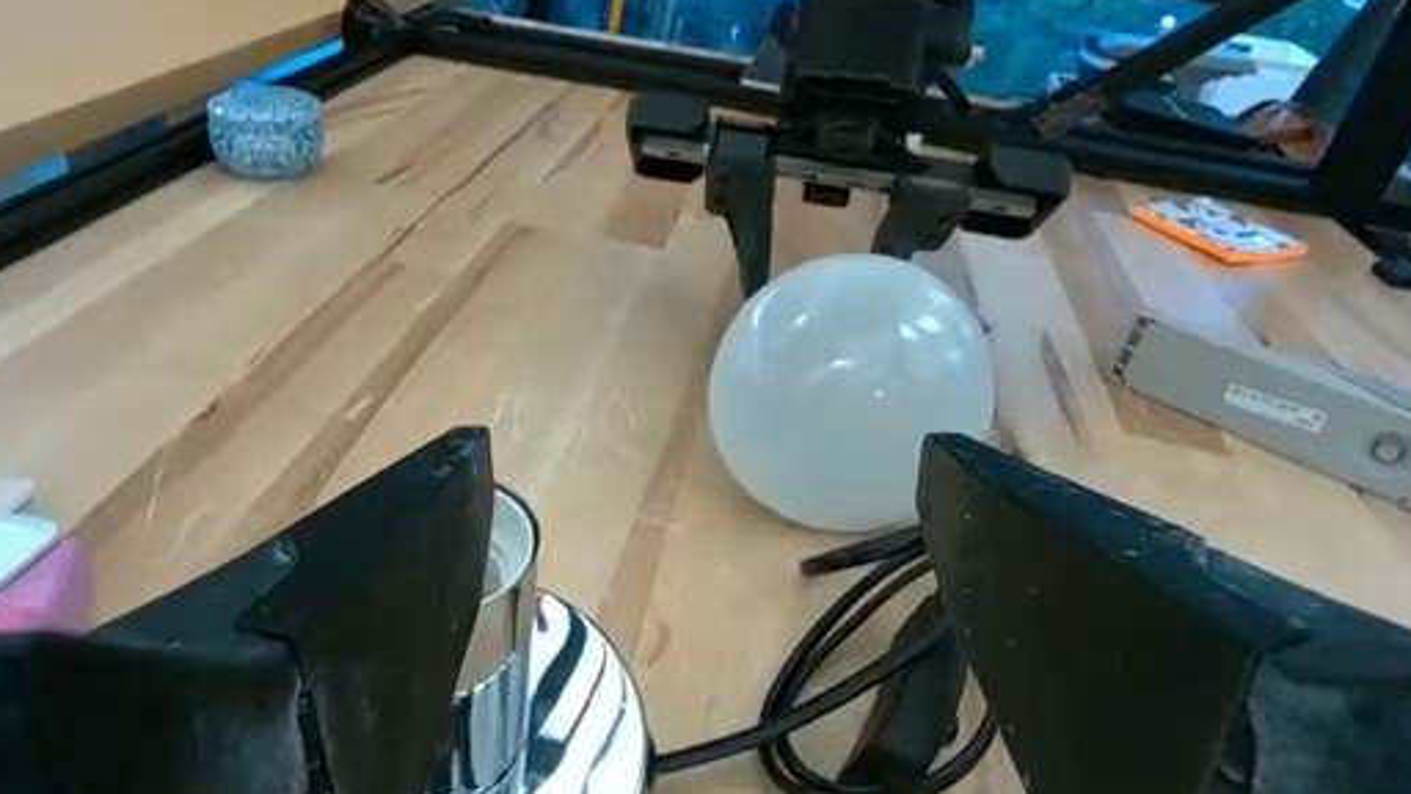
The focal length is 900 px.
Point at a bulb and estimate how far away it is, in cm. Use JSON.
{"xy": [852, 362], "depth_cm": 28.2}
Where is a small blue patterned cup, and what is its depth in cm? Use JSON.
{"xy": [263, 117], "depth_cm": 50.5}
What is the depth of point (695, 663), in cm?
26.1
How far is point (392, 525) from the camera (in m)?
0.08
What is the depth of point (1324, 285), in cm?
54.5
